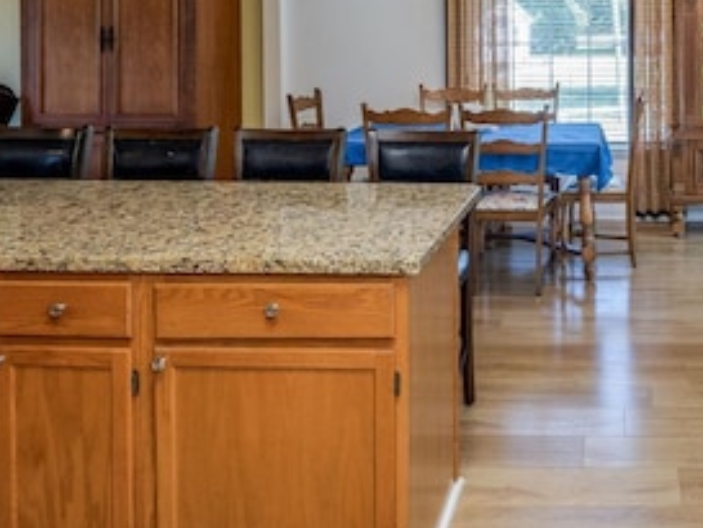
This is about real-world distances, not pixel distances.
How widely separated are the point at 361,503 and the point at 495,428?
4.80 feet

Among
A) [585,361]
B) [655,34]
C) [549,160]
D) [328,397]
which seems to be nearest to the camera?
[328,397]

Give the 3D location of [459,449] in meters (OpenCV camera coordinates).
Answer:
(0.33, 0.57, 3.68)

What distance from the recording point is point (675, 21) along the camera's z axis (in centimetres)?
766

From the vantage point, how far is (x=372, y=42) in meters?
8.19

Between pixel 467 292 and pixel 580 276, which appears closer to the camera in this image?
pixel 467 292

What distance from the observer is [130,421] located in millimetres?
2666

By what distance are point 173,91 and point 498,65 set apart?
225 cm

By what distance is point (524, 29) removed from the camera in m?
8.06

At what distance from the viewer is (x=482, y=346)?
508cm

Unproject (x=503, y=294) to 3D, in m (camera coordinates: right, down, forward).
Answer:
(0.78, 0.16, 6.14)

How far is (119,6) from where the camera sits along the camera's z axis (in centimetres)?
699

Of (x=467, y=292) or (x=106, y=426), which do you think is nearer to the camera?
(x=106, y=426)

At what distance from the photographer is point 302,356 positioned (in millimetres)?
2574

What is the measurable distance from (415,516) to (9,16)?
636 centimetres

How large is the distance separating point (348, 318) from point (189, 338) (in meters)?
0.35

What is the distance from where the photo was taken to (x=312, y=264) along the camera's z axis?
2518 mm

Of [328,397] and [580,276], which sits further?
[580,276]

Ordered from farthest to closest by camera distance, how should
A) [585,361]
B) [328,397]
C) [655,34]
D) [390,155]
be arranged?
1. [655,34]
2. [585,361]
3. [390,155]
4. [328,397]

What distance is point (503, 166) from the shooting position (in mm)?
6345

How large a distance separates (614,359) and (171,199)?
6.86 ft

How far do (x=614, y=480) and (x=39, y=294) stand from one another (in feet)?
5.72

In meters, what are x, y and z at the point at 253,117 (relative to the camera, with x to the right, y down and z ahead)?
(-0.65, -1.00, 8.23)
